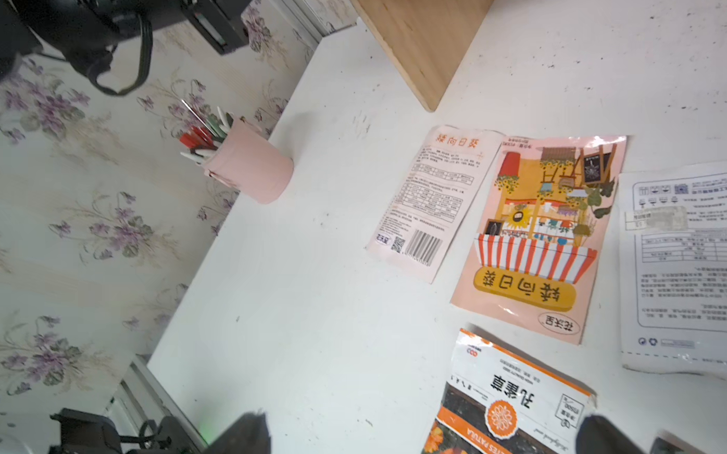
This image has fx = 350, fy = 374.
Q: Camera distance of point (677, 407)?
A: 186 mm
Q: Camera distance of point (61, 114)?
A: 615 mm
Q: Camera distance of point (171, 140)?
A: 710 mm
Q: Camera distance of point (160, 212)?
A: 709 mm
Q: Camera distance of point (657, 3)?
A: 313 mm
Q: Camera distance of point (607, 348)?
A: 223 mm
